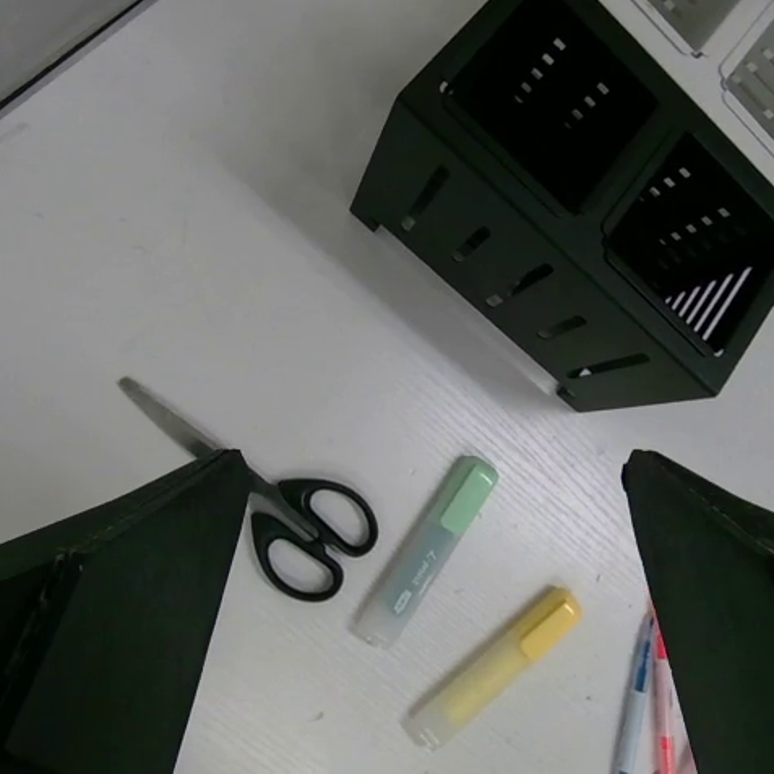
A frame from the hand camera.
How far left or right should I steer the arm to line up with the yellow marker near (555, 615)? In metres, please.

The left-right offset of the yellow marker near (555, 615) with respect to the end effector is 0.062 m to the right.

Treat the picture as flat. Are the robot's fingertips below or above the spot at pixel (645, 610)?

The robot's fingertips appear above the spot at pixel (645, 610) in the picture.

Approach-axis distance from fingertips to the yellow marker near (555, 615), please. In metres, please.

The approach-axis offset between the TCP and the yellow marker near (555, 615) is 0.051 m.

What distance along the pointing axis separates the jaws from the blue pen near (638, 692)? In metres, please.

In the pointing direction, the distance still to close between the jaws and the blue pen near (638, 692) is 0.023 m.

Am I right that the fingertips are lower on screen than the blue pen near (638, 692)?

Nope.

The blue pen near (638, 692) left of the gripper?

Nope

